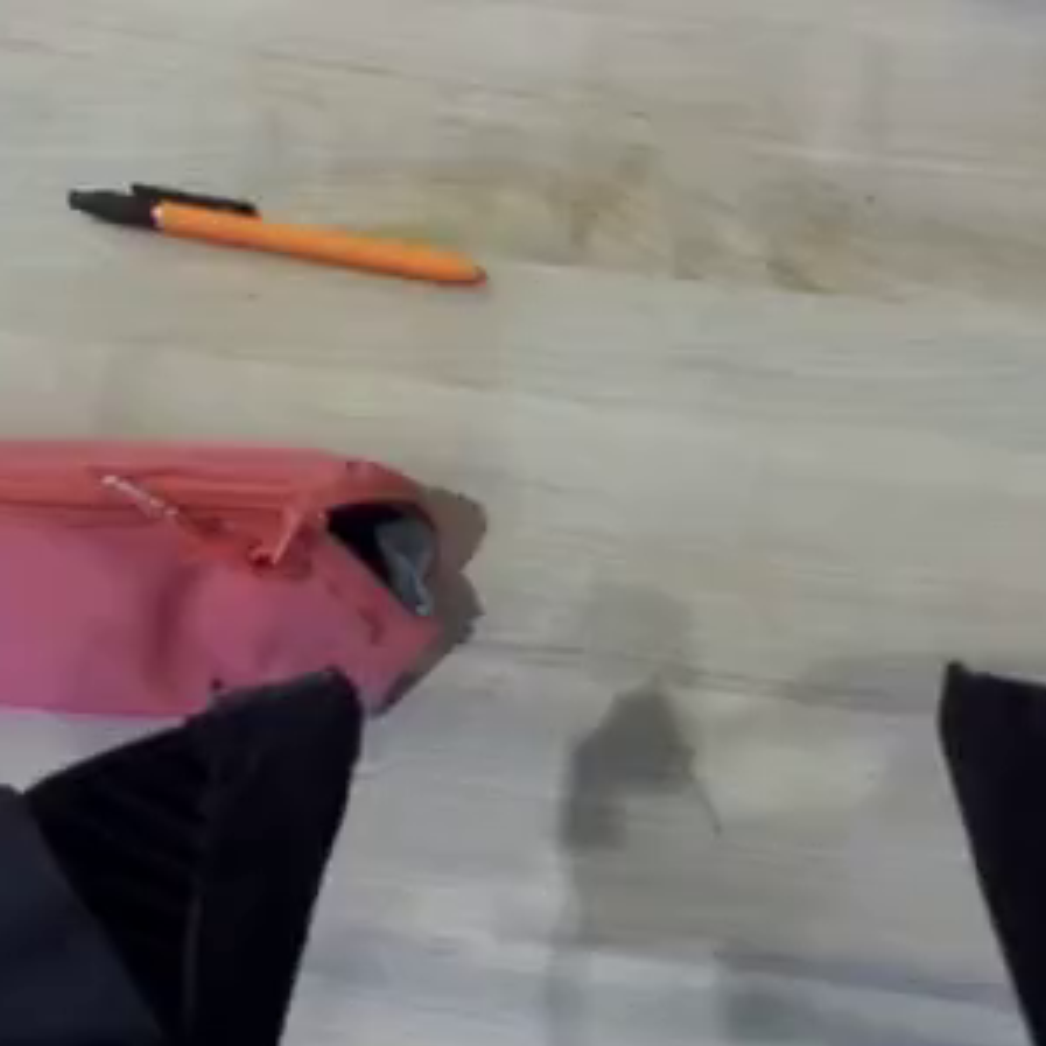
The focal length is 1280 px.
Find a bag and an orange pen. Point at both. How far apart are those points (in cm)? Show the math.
Bag: at (33, 575), depth ≈ 35.9 cm
Orange pen: at (173, 211), depth ≈ 43.8 cm
Difference across the image ≈ 12.7 cm
Depth difference = 43.8 - 35.9 = 7.9 cm
Distance = √(difference across the image² + depth difference²) = √(12.7² + 7.9²) = 15.0 cm
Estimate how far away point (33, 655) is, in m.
0.379
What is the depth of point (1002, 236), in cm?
42.8
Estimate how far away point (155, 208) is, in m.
0.438
